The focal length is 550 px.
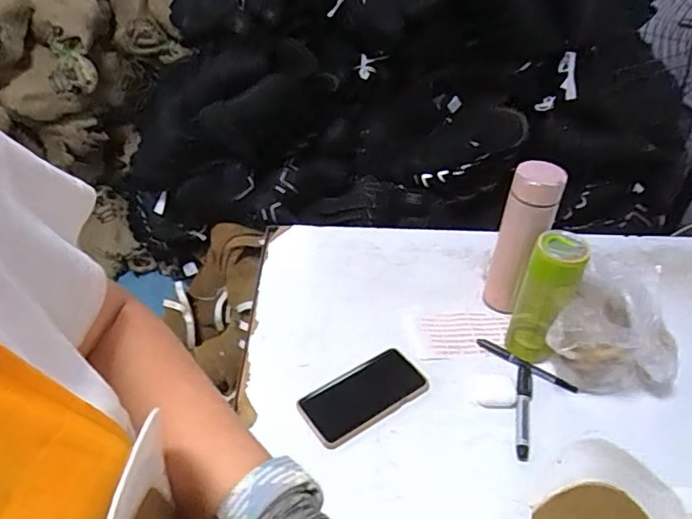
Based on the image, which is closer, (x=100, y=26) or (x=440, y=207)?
(x=440, y=207)

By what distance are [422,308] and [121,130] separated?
63.71 inches

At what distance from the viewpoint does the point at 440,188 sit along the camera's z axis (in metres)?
1.771

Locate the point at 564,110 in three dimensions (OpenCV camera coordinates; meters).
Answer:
(0.691, -0.470, 1.737)

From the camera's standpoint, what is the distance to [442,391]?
73.1 cm

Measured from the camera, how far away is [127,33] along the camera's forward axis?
6.832 feet

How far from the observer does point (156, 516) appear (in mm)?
294

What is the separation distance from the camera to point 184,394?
0.342 meters

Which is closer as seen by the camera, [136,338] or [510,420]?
[136,338]

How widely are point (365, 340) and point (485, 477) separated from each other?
24.6cm

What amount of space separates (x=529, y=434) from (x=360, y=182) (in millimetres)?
1102

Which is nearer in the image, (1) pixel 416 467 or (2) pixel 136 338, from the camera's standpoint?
(2) pixel 136 338

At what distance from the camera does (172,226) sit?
1.956 meters

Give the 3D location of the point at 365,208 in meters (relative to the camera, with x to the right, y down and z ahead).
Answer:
(0.059, -0.151, 1.639)

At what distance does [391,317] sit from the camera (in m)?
0.830

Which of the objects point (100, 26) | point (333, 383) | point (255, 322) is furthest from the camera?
point (100, 26)

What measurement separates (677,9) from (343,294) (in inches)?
38.37

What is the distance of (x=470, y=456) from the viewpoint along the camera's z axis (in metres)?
0.664

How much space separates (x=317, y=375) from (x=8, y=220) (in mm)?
525

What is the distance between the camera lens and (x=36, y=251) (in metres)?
0.280

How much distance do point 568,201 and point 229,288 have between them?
3.816 feet

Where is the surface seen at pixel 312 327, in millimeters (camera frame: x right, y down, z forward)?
(-50, 100, 817)

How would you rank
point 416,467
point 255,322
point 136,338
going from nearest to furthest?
point 136,338
point 416,467
point 255,322
